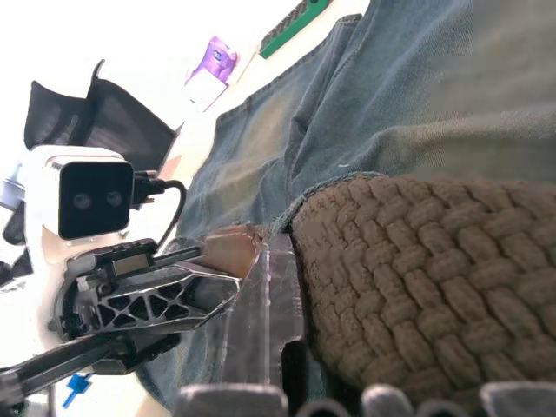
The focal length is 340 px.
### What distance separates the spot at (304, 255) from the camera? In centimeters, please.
8.2 cm

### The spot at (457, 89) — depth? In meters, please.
0.185 m

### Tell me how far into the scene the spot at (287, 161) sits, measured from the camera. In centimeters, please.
28.9 cm

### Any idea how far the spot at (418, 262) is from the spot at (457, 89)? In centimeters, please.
15.7 cm

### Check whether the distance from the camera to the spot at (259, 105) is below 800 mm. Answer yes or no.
Yes

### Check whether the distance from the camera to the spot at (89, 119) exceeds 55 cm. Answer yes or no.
Yes

